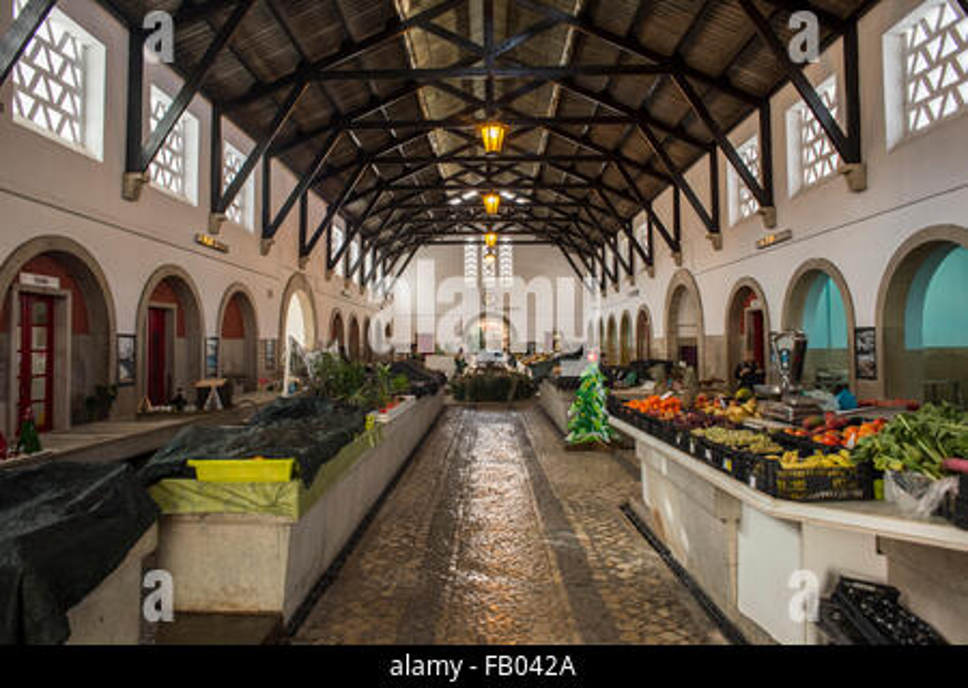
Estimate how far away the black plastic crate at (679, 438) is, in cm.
347.5
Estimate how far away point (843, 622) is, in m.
2.15
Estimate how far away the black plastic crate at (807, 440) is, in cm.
292.3
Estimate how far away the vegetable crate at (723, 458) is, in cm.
283.8
